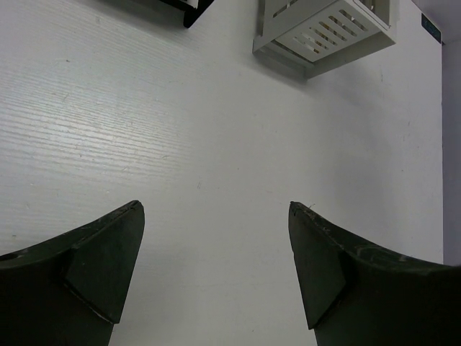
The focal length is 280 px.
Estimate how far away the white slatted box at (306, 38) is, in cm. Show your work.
True span ≈ 16.1 cm
Endpoints: (256, 38), (395, 38)
Span in pixels = 395 − 256 = 139 px
Depth = focal length × true span ÷ span in pixels = 280 × 16.1 ÷ 139 = 32.4 cm
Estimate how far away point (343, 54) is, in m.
0.362
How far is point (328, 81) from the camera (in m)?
0.453
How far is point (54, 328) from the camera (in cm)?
7.5
